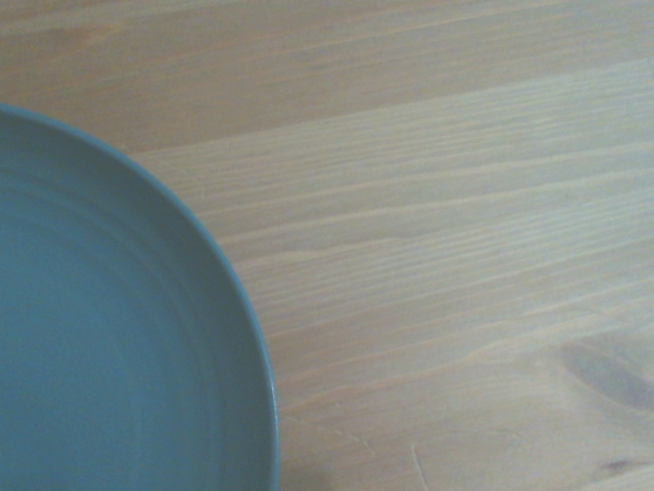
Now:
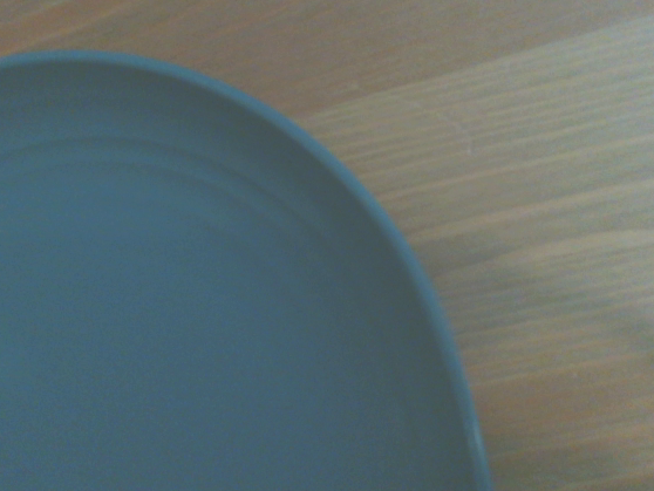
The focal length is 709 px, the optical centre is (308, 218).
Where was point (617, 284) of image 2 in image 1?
[292, 283]
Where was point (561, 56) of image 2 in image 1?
[261, 140]
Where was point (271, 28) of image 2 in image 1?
[57, 99]
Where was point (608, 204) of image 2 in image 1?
[288, 234]
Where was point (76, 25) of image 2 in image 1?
out of view
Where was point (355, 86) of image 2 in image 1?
[123, 147]
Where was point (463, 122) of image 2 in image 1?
[199, 177]
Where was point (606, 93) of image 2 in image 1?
[287, 165]
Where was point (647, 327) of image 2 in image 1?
[309, 310]
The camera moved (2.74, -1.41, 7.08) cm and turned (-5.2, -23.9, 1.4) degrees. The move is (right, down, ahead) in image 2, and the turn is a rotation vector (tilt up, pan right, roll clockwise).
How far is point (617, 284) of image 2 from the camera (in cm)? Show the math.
In image 1: (292, 283)
Lens distortion: small
With the camera's turn undone = (292, 283) rotated by (5.2, 23.9, -1.4) degrees = (604, 217)
Disparity in y = 217 − 284 = -67 px
Pixels from centre = 217 − 218 = -1 px
Depth = (focal length × move down − pixels from centre × move ahead) / disparity = (709 × (-1.41) − (-1) × 7.08) / (-67) = (-999.69 − (-7.08)) / (-67) = -992.61 / (-67) = 14.8 cm
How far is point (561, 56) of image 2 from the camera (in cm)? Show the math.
In image 1: (261, 140)
Lens distortion: small
With the camera's turn undone = (261, 140) rotated by (5.2, 23.9, -1.4) degrees = (566, 63)
Disparity in y = 63 − 56 = 7 px, too small to triangulate
Depth ≈ 15.9 cm
